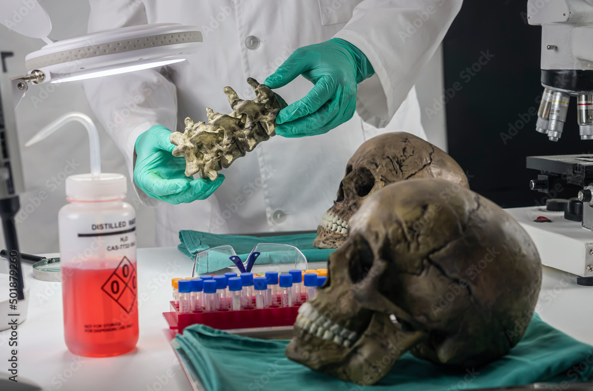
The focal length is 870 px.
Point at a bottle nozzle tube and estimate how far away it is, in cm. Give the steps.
Location: (89, 130)
Endpoints: (48, 124), (100, 151)
Size in the image = sqrt((100 - 48)^2 + (151 - 124)^2) = 59 px
Physical size ≈ 5.4 cm
Distance from the camera = focal length * physical size / size in the image = 870 * 5.4 / 59 = 79.6 cm
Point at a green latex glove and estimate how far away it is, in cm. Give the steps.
Location: (326, 90)
Endpoints: (284, 136), (352, 45)
Size in the image = sqrt((352 - 284)^2 + (136 - 45)^2) = 114 px
Physical size ≈ 14.8 cm
Distance from the camera = focal length * physical size / size in the image = 870 * 14.8 / 114 = 112.9 cm
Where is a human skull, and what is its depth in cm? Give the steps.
Location: (419, 284)
Endpoints: (286, 352), (526, 234)
Size in the image = sqrt((526 - 286)^2 + (352 - 234)^2) = 267 px
Physical size ≈ 23.1 cm
Distance from the camera = focal length * physical size / size in the image = 870 * 23.1 / 267 = 75.3 cm
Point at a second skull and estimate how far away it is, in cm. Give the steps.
Location: (382, 173)
Endpoints: (313, 242), (434, 146)
Size in the image = sqrt((434 - 313)^2 + (242 - 146)^2) = 154 px
Physical size ≈ 20.2 cm
Distance from the camera = focal length * physical size / size in the image = 870 * 20.2 / 154 = 114.1 cm
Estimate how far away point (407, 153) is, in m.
1.112
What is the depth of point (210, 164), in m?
1.103
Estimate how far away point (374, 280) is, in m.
0.745
